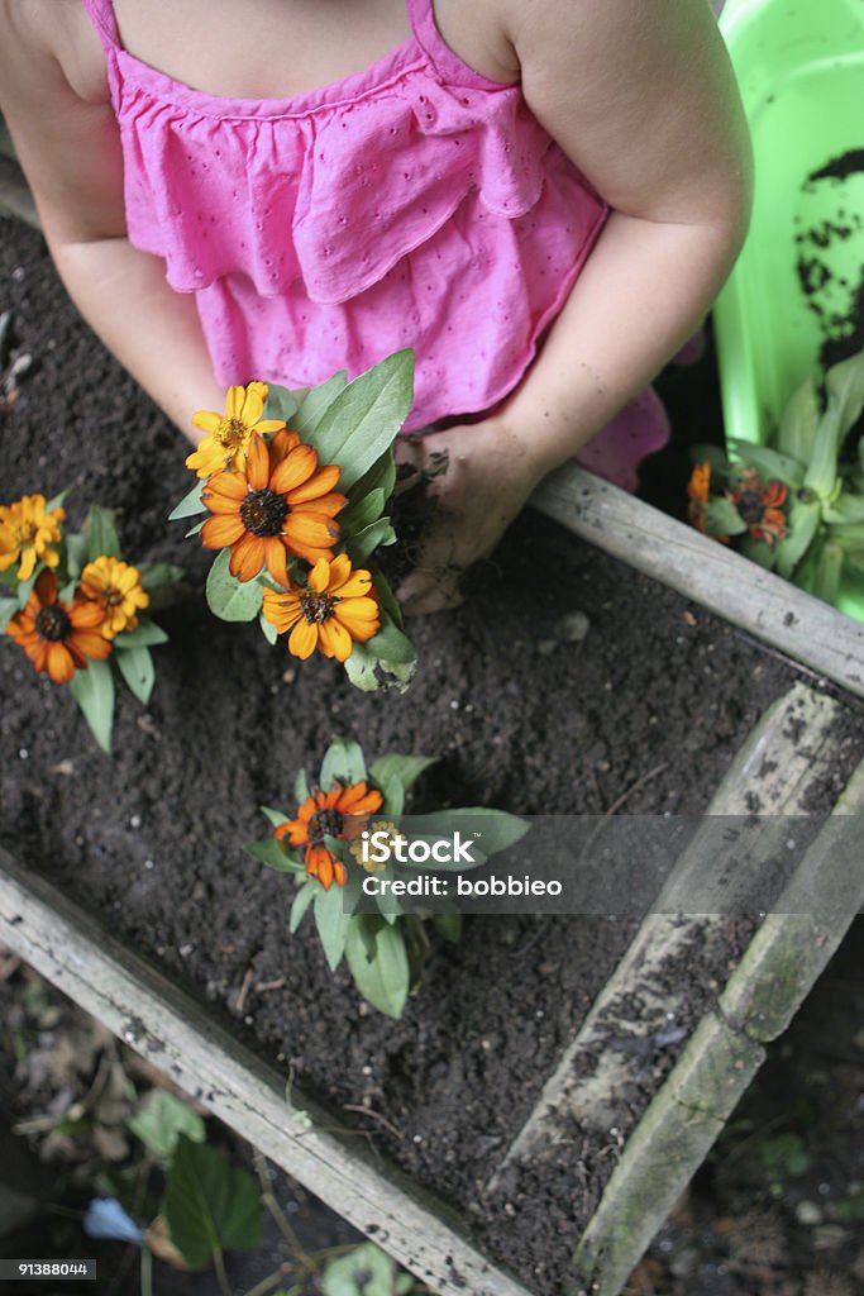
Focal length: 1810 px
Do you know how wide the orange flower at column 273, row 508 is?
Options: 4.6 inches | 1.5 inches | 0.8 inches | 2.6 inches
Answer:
2.6 inches
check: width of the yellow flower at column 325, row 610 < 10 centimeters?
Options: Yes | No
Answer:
Yes
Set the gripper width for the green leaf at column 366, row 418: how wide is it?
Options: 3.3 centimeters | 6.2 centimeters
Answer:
3.3 centimeters
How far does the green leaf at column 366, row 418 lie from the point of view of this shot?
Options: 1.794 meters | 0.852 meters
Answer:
0.852 meters
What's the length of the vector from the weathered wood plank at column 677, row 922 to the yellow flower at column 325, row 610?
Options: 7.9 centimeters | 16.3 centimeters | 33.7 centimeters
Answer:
33.7 centimeters
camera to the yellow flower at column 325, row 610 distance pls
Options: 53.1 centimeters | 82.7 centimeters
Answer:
82.7 centimeters
